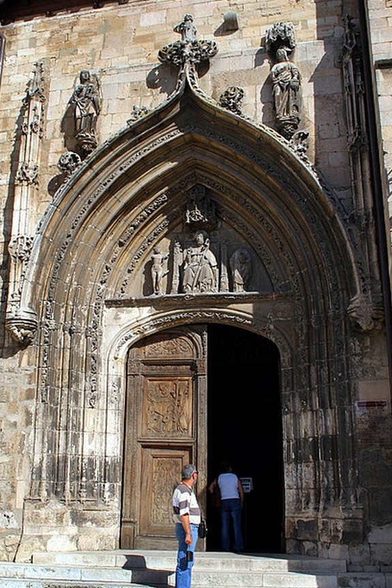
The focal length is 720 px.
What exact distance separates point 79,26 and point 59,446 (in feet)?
19.4

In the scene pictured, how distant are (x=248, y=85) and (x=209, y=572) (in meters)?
5.84

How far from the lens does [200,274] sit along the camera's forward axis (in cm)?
926

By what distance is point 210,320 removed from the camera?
9198 millimetres

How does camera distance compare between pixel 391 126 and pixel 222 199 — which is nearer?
pixel 391 126

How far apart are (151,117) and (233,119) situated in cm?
107

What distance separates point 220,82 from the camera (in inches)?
367

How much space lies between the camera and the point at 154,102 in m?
9.46

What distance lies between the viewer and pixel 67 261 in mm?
9168

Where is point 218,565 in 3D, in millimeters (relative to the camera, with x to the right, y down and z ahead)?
(230, 2807, 7489)

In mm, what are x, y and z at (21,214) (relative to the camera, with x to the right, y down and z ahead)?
(-2242, -1027, 9185)

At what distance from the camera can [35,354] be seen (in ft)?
29.1

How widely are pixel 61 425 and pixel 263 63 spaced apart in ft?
17.2

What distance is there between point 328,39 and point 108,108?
9.89 feet

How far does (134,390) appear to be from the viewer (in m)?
9.25

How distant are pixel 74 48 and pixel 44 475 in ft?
19.3

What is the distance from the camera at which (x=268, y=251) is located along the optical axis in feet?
30.1

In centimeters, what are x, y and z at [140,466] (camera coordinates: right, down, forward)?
(-70, 217, 905)

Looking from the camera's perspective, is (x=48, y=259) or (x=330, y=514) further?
(x=48, y=259)

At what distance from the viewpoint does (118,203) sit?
9.40 meters
